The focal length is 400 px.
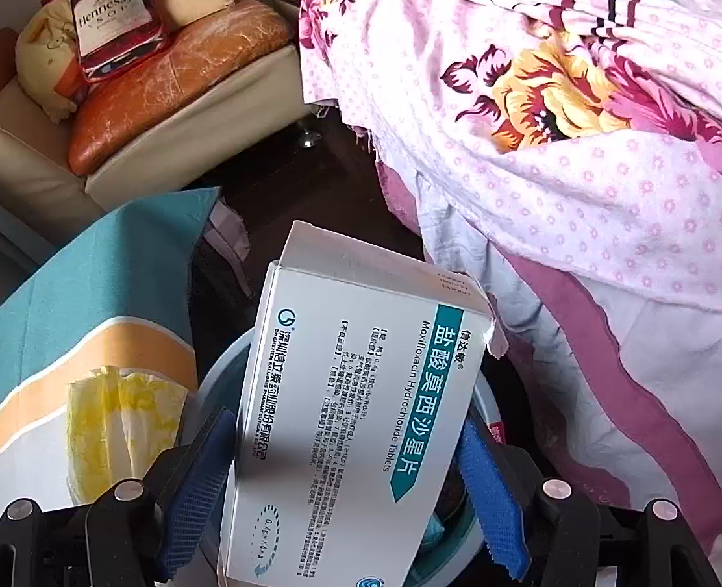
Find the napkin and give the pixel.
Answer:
(116, 431)

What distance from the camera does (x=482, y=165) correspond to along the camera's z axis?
0.250 m

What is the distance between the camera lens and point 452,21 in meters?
0.252

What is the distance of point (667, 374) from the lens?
0.164 meters

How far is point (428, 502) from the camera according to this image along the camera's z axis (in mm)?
106

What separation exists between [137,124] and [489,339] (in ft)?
3.119

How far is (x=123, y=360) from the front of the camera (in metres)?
0.264

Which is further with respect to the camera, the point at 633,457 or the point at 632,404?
the point at 633,457

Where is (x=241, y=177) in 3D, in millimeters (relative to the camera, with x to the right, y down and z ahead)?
(-360, -355, 1141)

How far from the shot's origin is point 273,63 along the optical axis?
2.682ft

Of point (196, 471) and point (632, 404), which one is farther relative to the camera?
point (632, 404)

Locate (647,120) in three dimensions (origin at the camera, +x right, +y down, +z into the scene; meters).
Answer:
(0.145, -0.088, 0.149)

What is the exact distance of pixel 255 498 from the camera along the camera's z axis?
0.101 metres

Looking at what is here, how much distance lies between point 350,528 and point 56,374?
318mm

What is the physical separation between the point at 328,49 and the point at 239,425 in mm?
455

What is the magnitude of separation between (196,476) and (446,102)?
0.852 ft

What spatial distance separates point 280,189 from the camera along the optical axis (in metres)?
1.086

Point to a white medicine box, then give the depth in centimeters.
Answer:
(350, 424), 10.1 centimeters

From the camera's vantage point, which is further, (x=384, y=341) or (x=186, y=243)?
(x=186, y=243)
